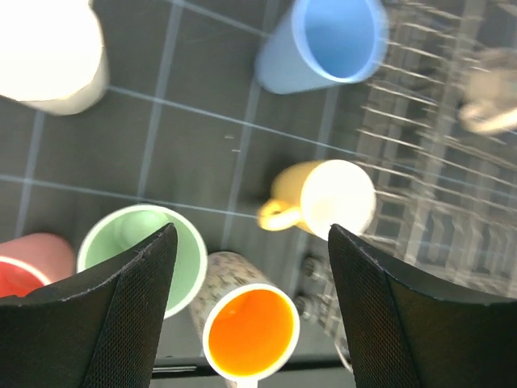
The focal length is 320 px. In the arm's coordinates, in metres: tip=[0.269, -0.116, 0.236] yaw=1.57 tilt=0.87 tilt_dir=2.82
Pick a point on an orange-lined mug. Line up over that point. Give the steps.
Orange-lined mug: pixel (250, 331)
Going straight down, the gripper lands at: (184, 199)
Error right in the image: about 0.058 m
Error up in the image: about -0.138 m
Image right, in the arm's axes = (cos(yaw), sin(yaw)) = (cos(1.57), sin(1.57)) = (0.001, 1.000)
Image up, in the arm's axes = (-sin(yaw), cos(yaw)) = (-1.000, 0.001)
Move = error right * image right + error up * image up = 0.058 * (0.001, 1.000) + (-0.138) * (-1.000, 0.001) = (0.138, 0.058) m
New position = tip + move = (0.269, -0.116) + (0.138, 0.058) = (0.407, -0.058) m
Distance to move = sqrt(0.138^2 + 0.058^2) = 0.150 m
Lined up already (within 0.02 m)? 0.150 >= 0.02, so no
